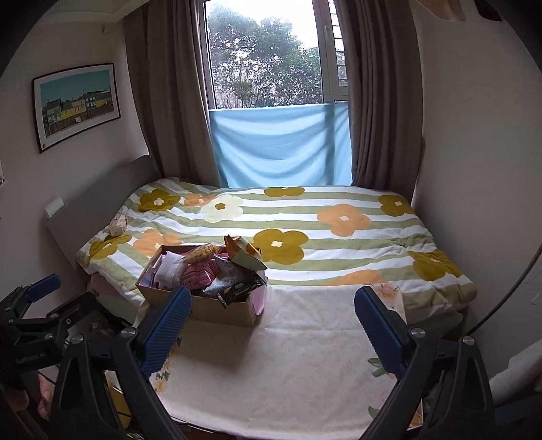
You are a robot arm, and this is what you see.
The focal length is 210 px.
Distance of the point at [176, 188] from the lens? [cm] 147 cm.
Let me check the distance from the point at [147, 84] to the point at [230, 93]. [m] 0.71 m.
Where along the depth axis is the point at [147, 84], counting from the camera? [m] 1.11 m.
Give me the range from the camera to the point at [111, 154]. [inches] 45 in.
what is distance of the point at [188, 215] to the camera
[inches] 49 in.
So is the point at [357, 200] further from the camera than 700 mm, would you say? Yes.
